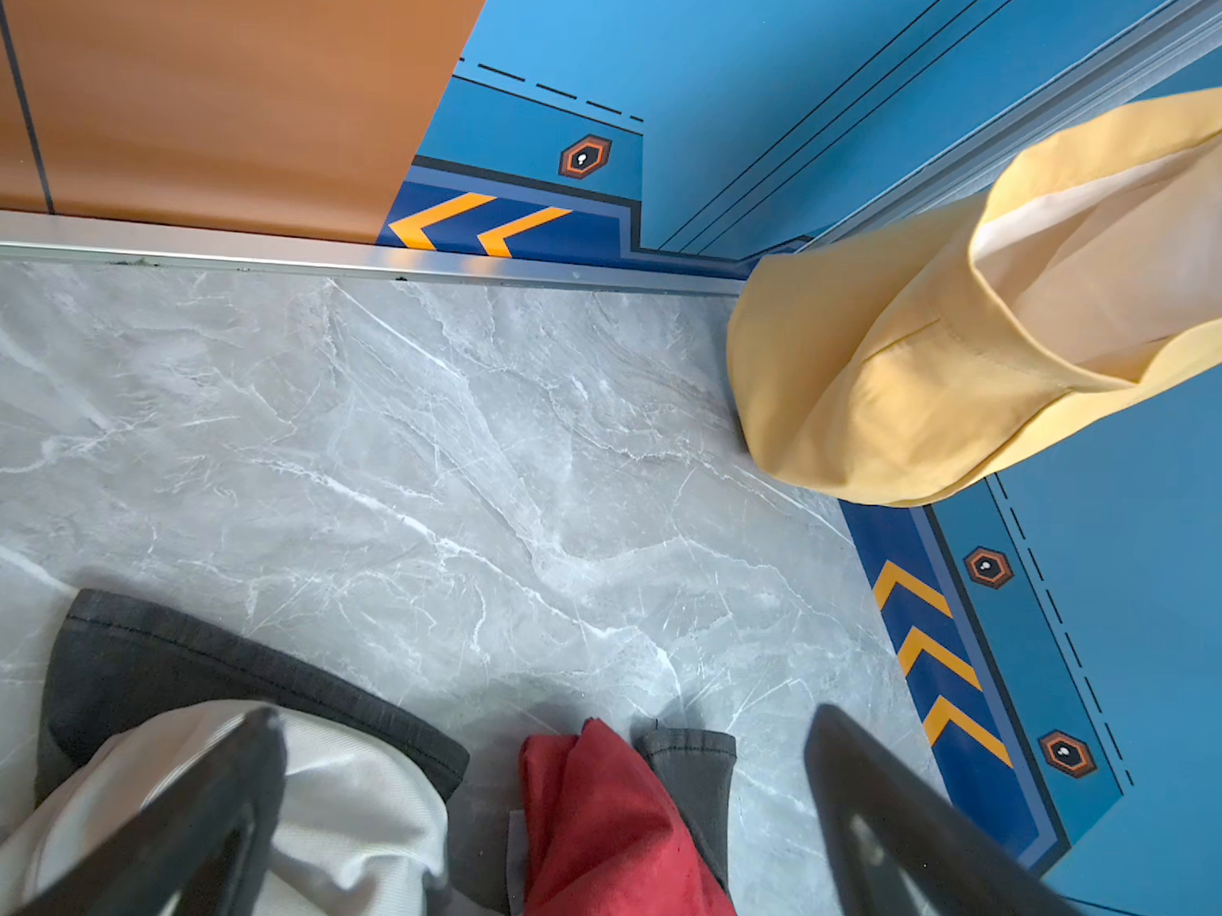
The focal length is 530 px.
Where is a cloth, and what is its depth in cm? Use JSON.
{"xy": [878, 394], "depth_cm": 40.3}
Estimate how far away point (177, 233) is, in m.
0.356
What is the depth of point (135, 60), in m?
0.265
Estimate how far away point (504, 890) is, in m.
0.332
